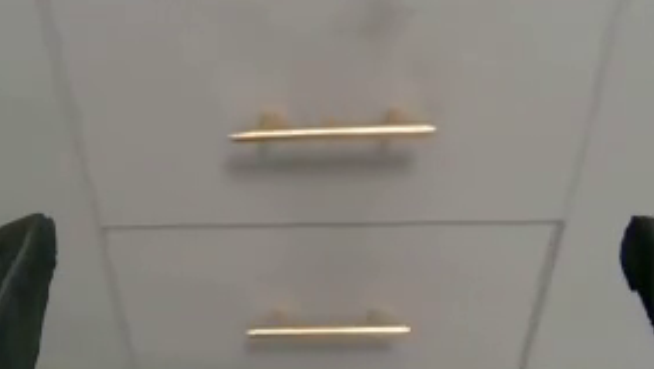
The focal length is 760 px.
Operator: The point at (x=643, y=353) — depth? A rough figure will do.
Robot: Somewhere near 88 cm.
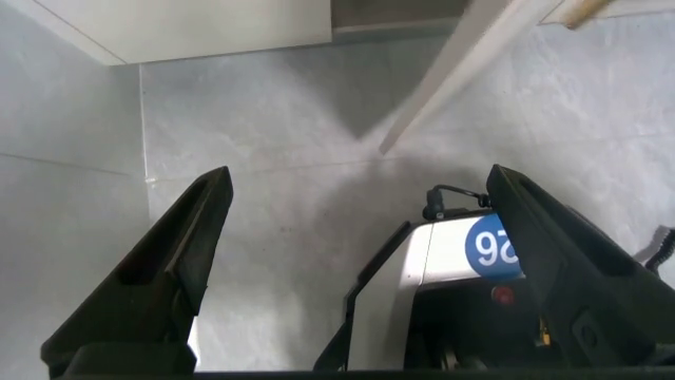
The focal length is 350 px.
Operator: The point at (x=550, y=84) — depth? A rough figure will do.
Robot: Somewhere near 77 cm.
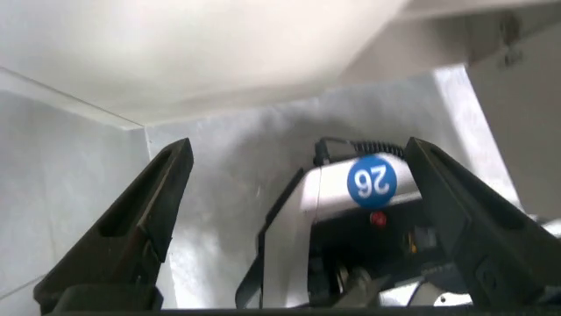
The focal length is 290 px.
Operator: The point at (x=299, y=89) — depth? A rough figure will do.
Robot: Somewhere near 57 cm.
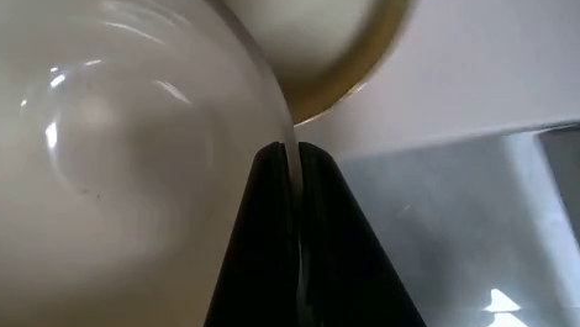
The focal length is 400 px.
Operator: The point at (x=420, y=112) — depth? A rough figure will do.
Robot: Somewhere near 45 cm.
